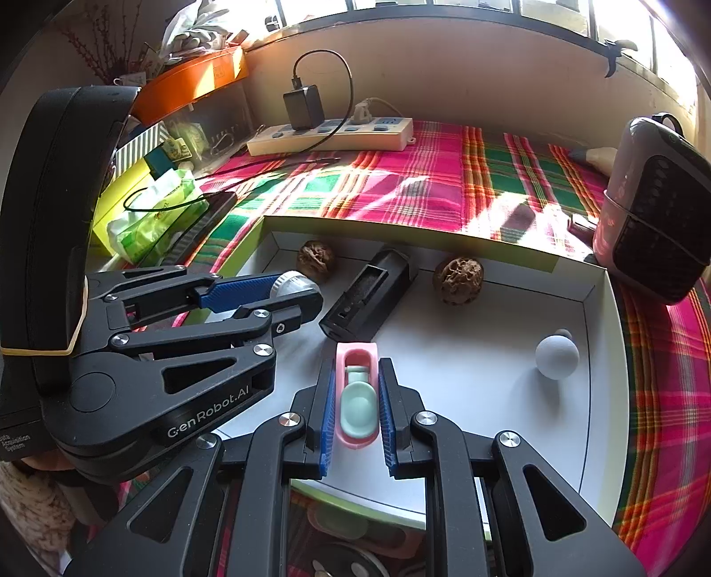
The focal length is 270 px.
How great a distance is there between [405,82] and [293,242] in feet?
1.242

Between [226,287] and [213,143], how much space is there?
0.451m

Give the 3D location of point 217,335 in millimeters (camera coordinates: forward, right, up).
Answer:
(92, -51, -14)

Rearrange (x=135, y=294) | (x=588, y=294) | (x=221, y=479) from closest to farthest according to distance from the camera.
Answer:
(x=221, y=479) → (x=135, y=294) → (x=588, y=294)

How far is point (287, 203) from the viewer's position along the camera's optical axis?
10.22 inches

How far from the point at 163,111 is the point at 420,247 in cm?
48.8

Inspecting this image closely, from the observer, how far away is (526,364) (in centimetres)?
12.7

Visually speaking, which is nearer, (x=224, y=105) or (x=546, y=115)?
(x=546, y=115)

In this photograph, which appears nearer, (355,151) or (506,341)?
(506,341)

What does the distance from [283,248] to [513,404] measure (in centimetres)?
19.4

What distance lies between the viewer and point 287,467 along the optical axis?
0.064m

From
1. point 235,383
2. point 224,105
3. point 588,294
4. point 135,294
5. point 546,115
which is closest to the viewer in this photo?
point 235,383

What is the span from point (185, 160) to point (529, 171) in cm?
58.0

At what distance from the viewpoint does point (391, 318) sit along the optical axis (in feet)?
0.525

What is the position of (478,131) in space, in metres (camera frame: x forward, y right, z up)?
(0.328, 0.190, 0.253)

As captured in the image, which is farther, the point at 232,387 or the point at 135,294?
the point at 135,294

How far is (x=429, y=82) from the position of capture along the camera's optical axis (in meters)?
0.337

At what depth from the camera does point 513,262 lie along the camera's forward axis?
5.58 inches

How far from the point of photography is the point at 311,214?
0.238 meters

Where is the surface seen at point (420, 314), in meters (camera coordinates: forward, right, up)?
(0.158, 0.039, -0.010)

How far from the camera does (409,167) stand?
0.889 ft

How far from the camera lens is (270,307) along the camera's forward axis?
12.4cm

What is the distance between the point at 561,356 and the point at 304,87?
1.386 feet
